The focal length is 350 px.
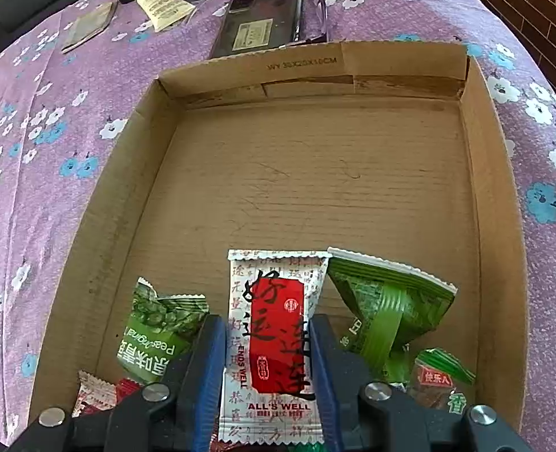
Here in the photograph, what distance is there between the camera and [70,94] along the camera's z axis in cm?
32.1

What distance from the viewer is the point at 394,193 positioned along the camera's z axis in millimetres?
171

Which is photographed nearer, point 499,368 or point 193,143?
point 499,368

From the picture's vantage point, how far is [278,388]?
0.110 meters

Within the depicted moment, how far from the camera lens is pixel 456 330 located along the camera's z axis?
13.3 cm

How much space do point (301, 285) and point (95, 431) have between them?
0.260 feet

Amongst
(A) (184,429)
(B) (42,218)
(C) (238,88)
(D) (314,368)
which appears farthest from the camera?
(B) (42,218)

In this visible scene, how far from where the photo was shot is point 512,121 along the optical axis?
0.547 feet

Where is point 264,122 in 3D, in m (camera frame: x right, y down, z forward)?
(-0.008, -0.065, 0.215)

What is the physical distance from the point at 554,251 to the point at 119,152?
0.814 feet

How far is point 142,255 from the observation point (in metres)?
0.197

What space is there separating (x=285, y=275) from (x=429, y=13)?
0.234 meters

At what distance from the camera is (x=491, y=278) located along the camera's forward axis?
128 mm

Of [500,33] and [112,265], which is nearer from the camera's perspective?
[112,265]

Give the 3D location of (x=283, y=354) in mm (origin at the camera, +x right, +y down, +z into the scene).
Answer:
(2, 43, 112)

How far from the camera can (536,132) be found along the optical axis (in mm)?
160

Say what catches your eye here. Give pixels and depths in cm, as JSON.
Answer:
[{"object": "cardboard box", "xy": [491, 213], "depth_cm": 13.6}, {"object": "purple floral tablecloth", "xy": [0, 167], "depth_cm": 30.6}, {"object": "green crumpled packet", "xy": [383, 310], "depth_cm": 11.8}, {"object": "green pea packet", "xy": [154, 333], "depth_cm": 13.7}, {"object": "white-and-red snack packet", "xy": [274, 344], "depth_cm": 11.3}]

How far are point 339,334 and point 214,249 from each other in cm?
8.0
